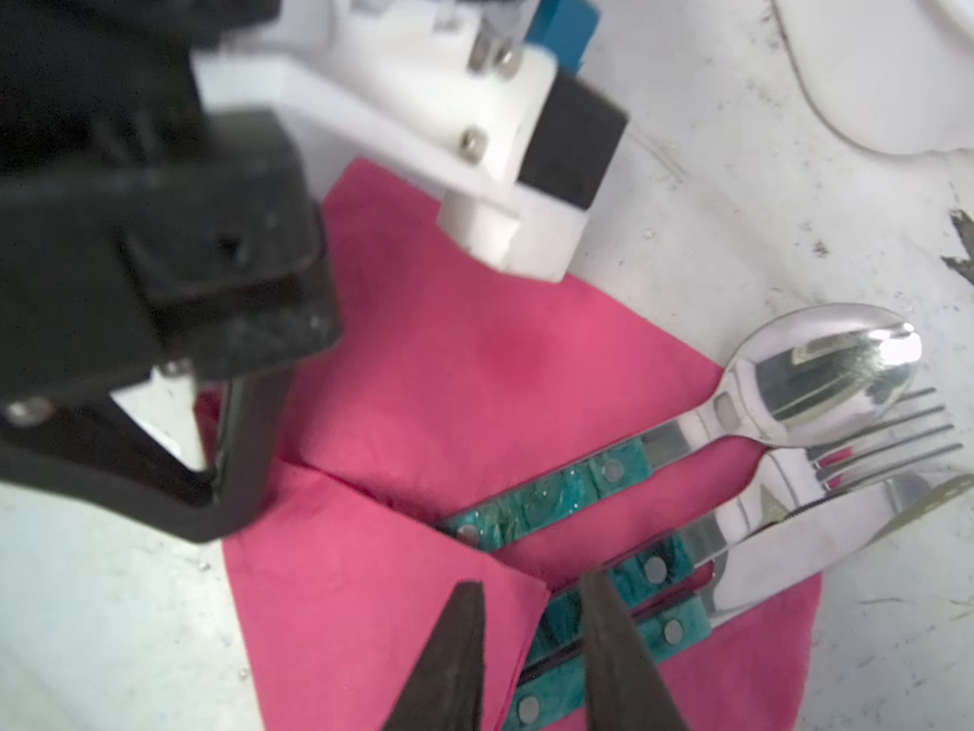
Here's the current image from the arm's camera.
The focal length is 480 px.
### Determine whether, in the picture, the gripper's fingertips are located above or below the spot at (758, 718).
Above

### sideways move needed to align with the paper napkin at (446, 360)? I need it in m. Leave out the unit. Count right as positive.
-0.024

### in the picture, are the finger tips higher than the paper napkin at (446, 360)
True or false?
False

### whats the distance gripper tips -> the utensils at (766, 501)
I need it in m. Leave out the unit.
0.100

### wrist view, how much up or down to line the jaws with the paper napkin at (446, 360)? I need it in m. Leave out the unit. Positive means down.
-0.012

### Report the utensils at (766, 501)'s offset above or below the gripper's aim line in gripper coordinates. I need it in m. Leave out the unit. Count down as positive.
0.029

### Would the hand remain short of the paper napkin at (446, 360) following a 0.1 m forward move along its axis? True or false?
False

